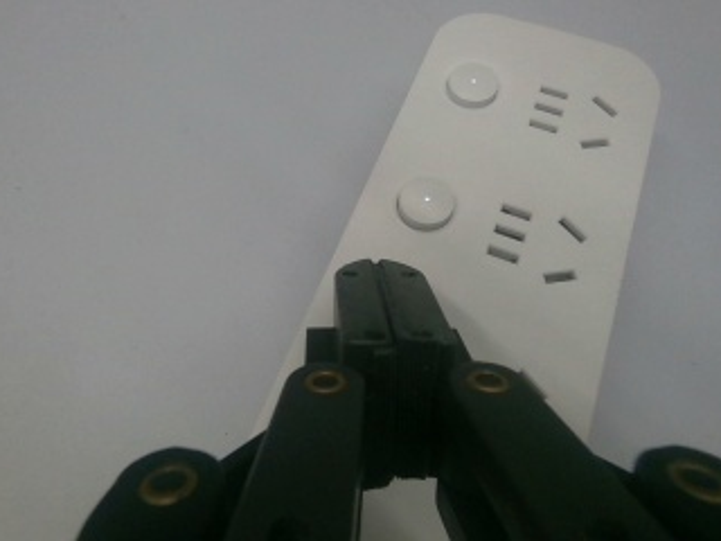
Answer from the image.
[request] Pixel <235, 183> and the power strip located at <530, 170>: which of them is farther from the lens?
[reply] That's pixel <235, 183>.
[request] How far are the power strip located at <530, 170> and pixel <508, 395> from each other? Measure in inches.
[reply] Looks like 3.3 inches.
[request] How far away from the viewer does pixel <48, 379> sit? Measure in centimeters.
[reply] Estimated at 13.5 centimeters.
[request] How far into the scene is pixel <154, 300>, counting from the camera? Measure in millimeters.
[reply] The depth is 146 millimeters.
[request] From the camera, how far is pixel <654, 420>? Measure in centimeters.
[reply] Somewhere near 14.0 centimeters.
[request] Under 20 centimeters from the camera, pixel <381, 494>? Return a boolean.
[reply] True
